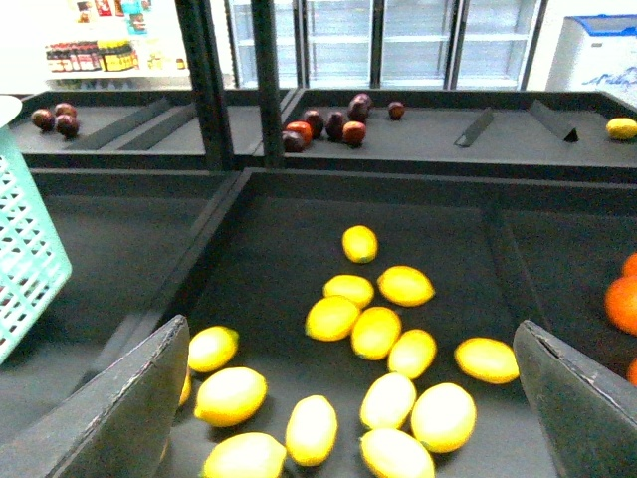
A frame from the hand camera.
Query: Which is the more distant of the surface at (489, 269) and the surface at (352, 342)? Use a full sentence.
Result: Comparing the surface at (352, 342) and the surface at (489, 269), the more distant object is the surface at (489, 269).
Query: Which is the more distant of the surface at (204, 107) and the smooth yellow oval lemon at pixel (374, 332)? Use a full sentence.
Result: Comparing the smooth yellow oval lemon at pixel (374, 332) and the surface at (204, 107), the more distant object is the surface at (204, 107).
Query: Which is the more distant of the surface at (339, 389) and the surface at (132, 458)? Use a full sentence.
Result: Comparing the surface at (132, 458) and the surface at (339, 389), the more distant object is the surface at (339, 389).
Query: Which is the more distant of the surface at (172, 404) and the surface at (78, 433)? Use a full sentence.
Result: Comparing the surface at (78, 433) and the surface at (172, 404), the more distant object is the surface at (172, 404).
